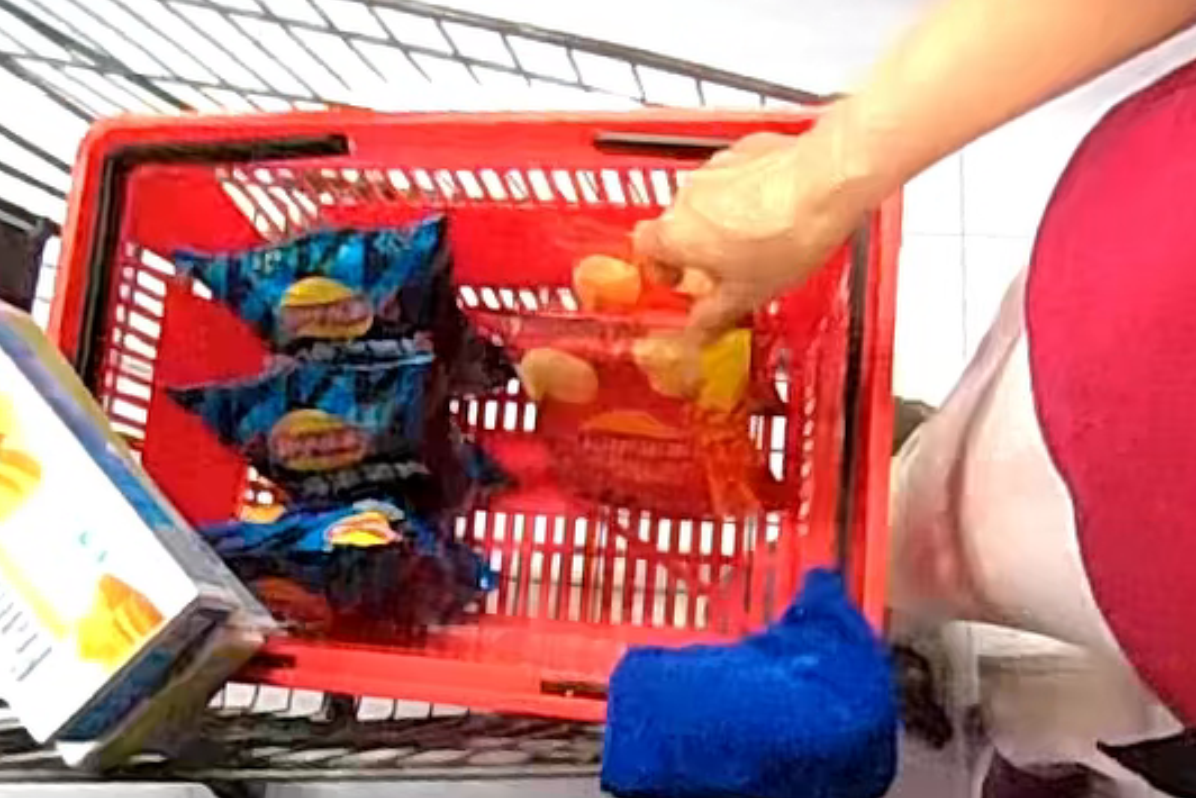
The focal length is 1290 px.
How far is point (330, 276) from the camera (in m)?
0.80
